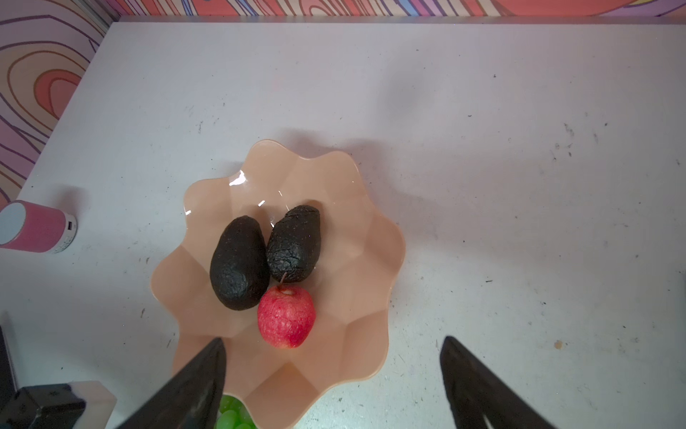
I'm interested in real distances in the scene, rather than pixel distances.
Query: How far is the spot at pixel [84, 143] located from the spot at pixel [125, 33]? A rough figure will do.
Result: 24 centimeters.
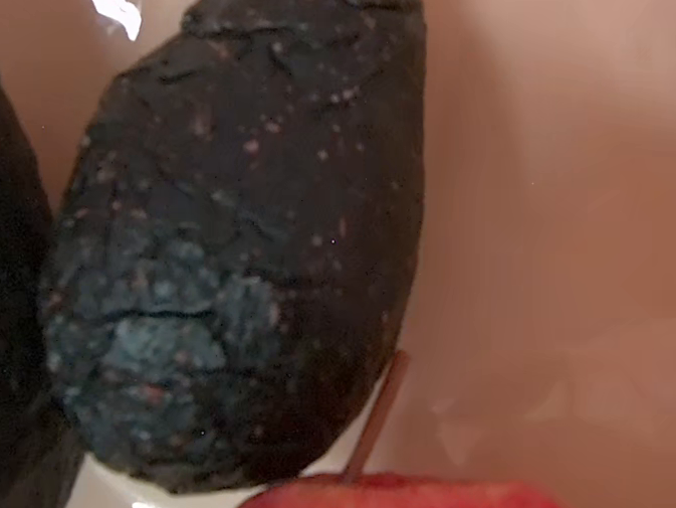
Query: How far is the spot at pixel [297, 187] located from the spot at pixel [125, 87]? A rough figure will do.
Result: 3 centimeters.
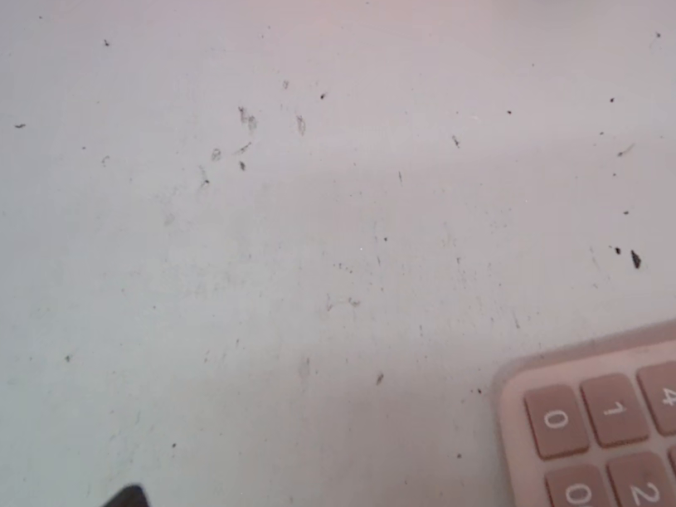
Query: How far is the spot at pixel [231, 122] located from the spot at pixel [646, 171]? A rough figure will do.
Result: 20 centimeters.
